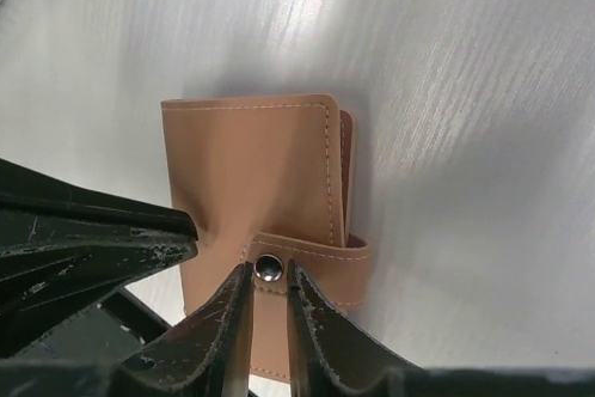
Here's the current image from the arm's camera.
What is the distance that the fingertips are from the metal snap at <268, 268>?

0.4 inches.

